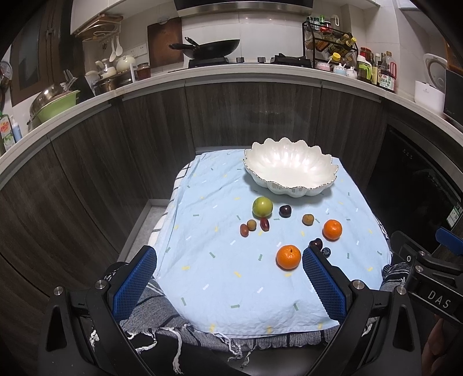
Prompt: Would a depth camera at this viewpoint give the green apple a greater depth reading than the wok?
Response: No

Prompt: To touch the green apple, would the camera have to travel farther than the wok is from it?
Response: No

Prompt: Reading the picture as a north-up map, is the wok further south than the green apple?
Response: No

